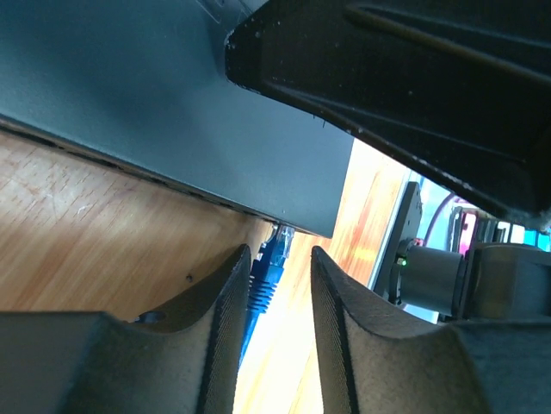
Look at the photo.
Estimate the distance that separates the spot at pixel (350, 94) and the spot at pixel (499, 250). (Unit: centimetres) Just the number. 27.7
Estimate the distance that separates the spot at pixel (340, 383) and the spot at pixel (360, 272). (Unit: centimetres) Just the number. 22.9
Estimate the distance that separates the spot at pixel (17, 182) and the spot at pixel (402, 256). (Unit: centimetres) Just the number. 32.4
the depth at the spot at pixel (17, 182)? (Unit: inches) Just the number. 3.0
